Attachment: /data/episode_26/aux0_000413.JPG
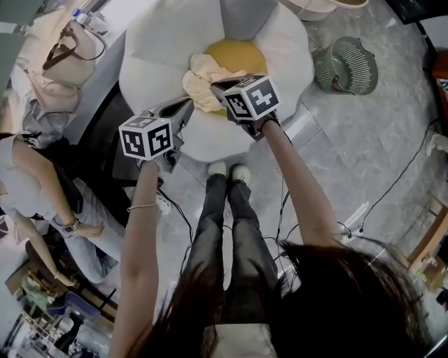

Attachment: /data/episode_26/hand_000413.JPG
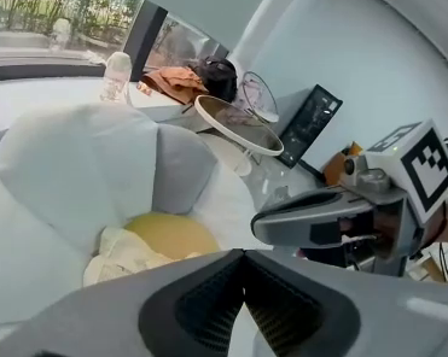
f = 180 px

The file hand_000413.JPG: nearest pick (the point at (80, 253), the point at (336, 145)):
the point at (80, 253)
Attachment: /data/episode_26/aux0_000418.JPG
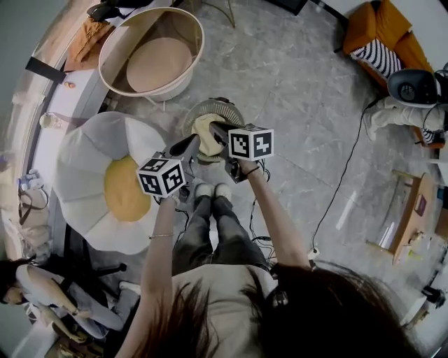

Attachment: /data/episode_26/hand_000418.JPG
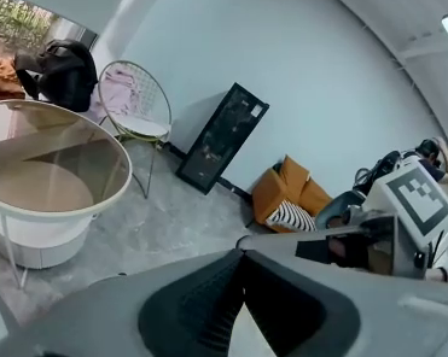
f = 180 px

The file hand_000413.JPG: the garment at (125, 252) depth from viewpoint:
41.4 cm
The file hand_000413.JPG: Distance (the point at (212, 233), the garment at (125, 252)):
30.2 cm
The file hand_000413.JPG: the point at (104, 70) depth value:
70.6 cm
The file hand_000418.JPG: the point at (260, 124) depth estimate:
198.1 cm
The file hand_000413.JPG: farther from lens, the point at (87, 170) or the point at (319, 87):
the point at (319, 87)
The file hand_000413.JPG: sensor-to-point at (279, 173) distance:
199.3 cm
